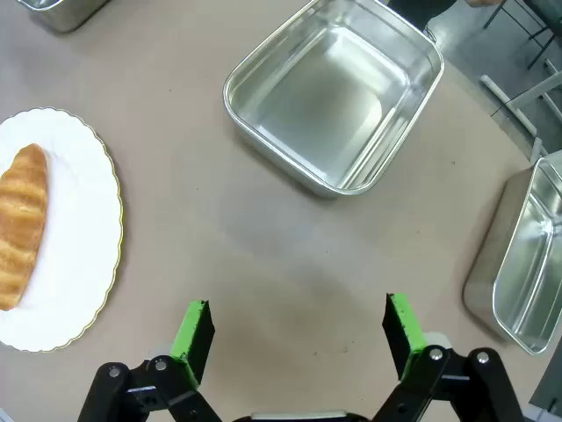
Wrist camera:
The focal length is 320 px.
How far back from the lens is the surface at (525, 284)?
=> 284mm.
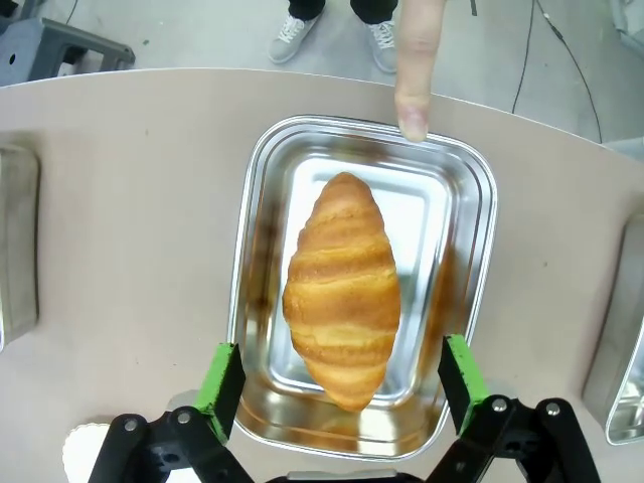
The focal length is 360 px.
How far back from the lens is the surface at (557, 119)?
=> 1048mm.
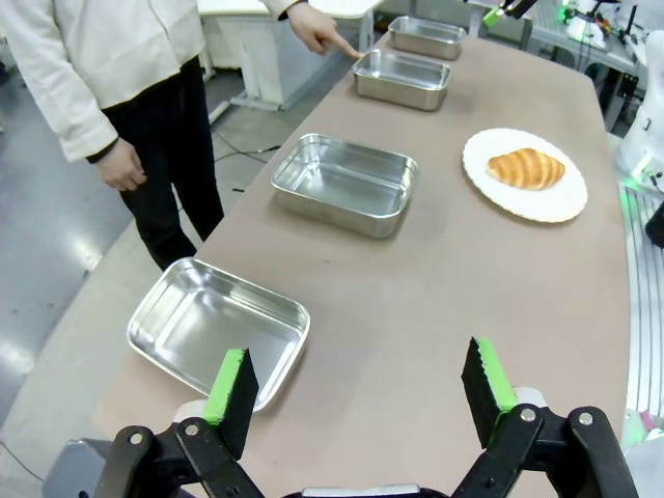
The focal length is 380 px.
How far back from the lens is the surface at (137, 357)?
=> 407mm.
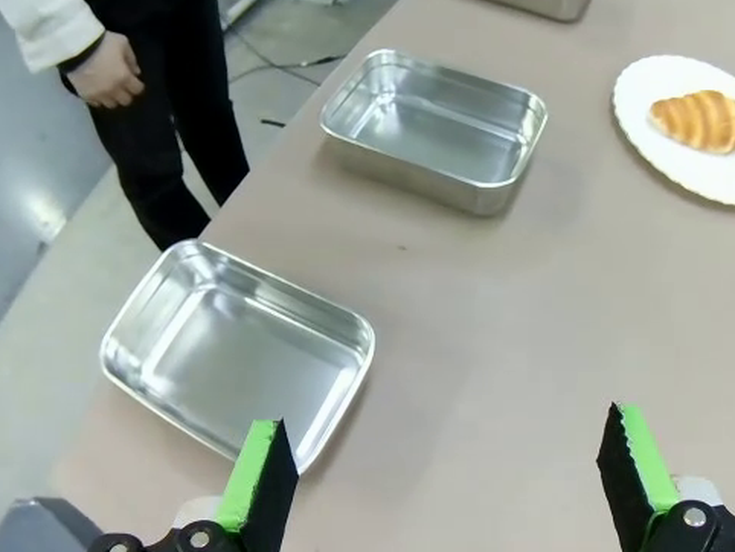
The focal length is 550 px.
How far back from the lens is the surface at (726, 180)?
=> 470mm.
